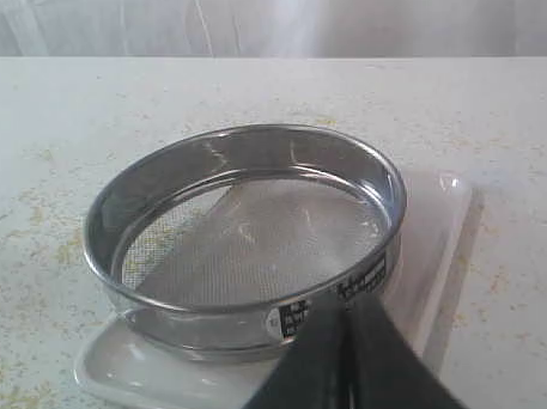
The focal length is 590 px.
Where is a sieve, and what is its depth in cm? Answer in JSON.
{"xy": [214, 242], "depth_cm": 44.0}
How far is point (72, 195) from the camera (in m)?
0.525
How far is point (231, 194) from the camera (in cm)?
49.3
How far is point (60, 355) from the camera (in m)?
0.359
